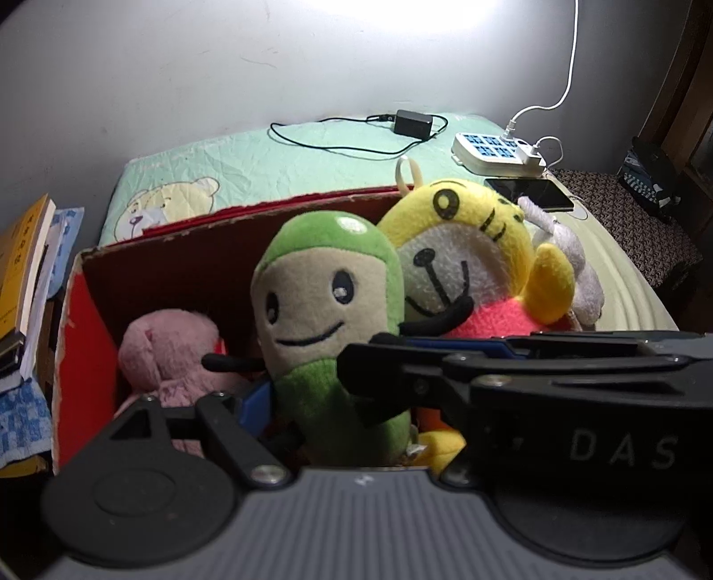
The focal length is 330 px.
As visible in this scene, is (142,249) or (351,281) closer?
(351,281)

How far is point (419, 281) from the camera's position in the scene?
17.5 cm

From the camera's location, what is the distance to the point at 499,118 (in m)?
0.69

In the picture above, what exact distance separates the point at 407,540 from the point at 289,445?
0.294 feet

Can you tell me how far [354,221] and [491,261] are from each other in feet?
0.25

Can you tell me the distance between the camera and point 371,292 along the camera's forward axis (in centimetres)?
13.5

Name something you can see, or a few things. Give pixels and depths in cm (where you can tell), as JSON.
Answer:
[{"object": "yellow tiger plush", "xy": [472, 285], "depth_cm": 16.7}, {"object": "red cardboard box", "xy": [79, 312]}, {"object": "green plush", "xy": [330, 321], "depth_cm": 12.7}, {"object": "pink plush", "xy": [173, 353], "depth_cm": 16.0}]

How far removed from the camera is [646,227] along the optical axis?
0.77m

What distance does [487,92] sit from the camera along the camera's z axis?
620mm

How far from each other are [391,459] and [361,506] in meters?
0.09

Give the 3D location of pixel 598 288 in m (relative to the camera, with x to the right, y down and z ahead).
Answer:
(0.269, -0.009, 0.321)

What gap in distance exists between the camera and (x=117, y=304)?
183 mm

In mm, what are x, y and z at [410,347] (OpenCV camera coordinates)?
(13, 16, 102)

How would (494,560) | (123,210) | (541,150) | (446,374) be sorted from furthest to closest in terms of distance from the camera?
1. (541,150)
2. (123,210)
3. (446,374)
4. (494,560)

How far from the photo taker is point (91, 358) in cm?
14.7

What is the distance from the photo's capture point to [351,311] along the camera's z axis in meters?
0.13

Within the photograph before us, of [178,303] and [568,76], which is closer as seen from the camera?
[178,303]

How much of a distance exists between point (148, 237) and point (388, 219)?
0.15 meters
